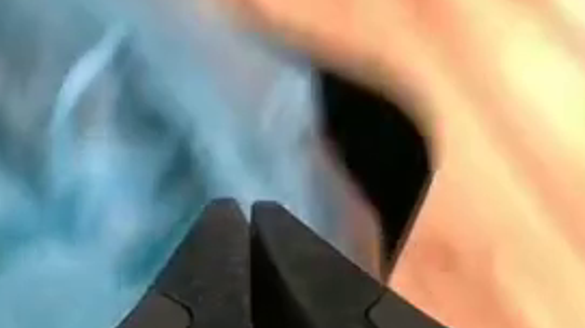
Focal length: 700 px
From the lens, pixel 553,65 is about 52.2 centimeters away.
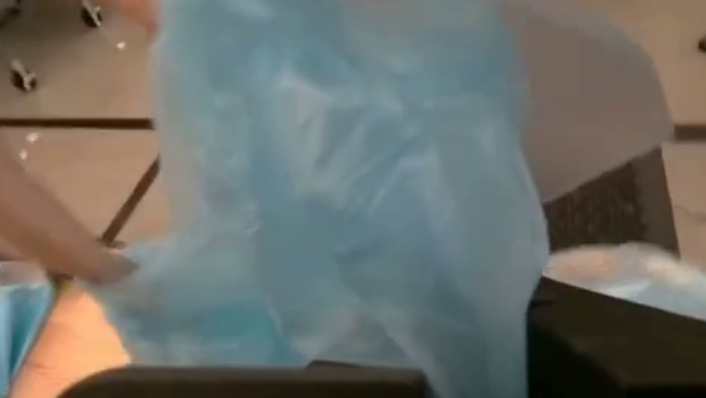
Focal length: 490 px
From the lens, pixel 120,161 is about 212.7 centimeters away.
